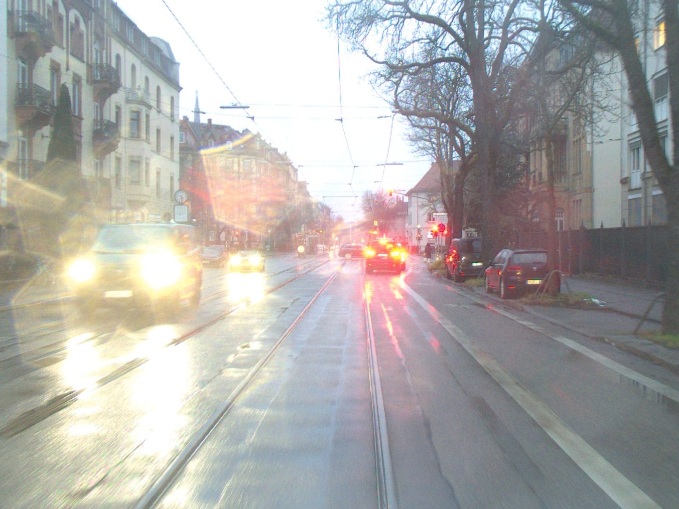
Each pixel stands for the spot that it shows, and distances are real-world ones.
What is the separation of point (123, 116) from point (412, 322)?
154ft

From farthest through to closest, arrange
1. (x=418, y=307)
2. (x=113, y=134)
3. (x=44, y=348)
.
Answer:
(x=113, y=134)
(x=418, y=307)
(x=44, y=348)

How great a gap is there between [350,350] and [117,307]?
7.28 m

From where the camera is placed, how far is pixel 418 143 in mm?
50219

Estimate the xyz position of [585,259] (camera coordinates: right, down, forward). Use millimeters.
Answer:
(10148, 207, 33008)

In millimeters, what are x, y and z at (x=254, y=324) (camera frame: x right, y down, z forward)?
(-1584, 1247, 15312)

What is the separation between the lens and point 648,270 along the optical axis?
25.8 metres

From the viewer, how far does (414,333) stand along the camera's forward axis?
543 inches

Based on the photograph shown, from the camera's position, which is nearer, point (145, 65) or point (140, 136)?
point (140, 136)

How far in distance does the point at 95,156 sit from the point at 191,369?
44972 mm

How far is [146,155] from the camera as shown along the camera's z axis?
60.6 meters

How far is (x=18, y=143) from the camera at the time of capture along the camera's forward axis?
4066cm

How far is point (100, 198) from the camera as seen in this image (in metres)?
51.3

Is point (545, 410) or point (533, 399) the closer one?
point (545, 410)

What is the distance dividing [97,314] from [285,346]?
6520 mm

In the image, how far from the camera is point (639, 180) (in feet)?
143

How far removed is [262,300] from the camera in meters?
21.9

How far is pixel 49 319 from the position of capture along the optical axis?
1719 cm

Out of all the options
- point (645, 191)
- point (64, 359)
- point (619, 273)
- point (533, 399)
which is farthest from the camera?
point (645, 191)

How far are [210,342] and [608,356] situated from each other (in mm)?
5913

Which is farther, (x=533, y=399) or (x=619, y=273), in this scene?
(x=619, y=273)

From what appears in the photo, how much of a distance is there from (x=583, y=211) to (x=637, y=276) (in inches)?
1118

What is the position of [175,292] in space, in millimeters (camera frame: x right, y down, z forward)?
(-3447, 755, 17330)
